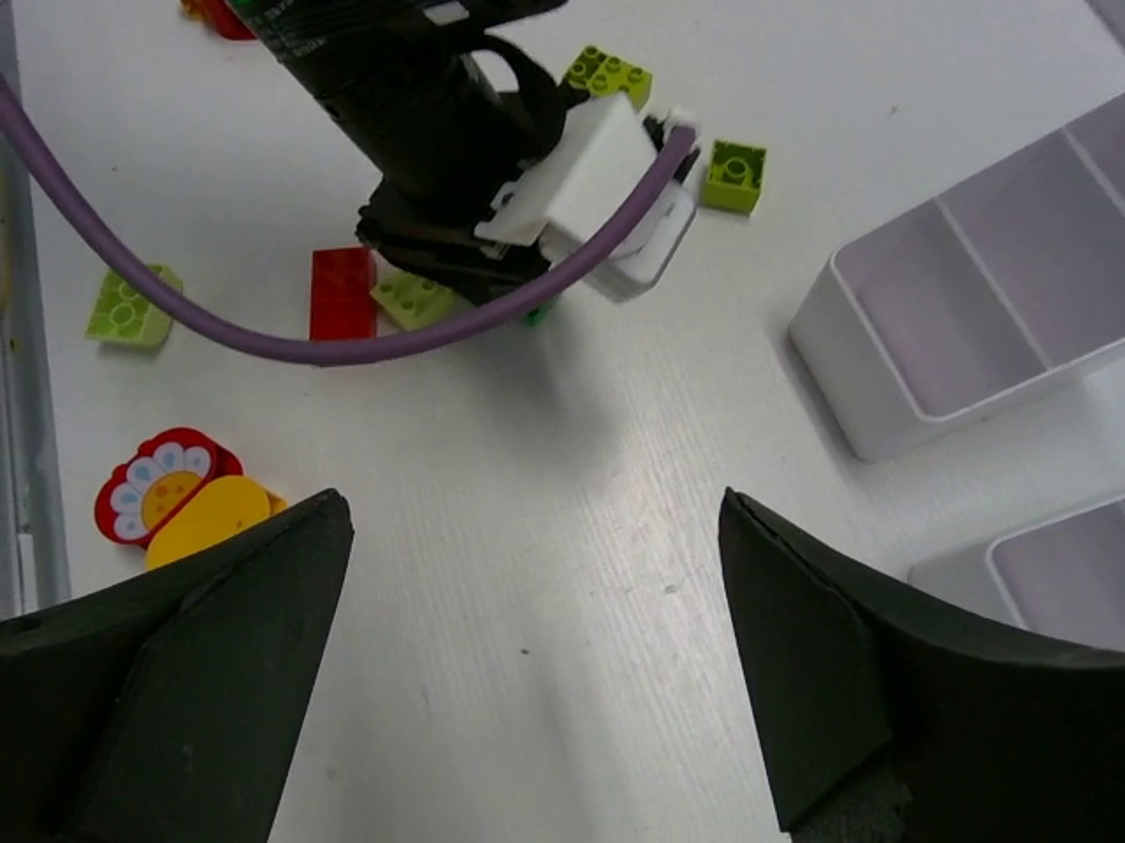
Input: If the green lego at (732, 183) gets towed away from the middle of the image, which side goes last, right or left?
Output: left
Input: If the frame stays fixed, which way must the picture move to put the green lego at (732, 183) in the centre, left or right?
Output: left
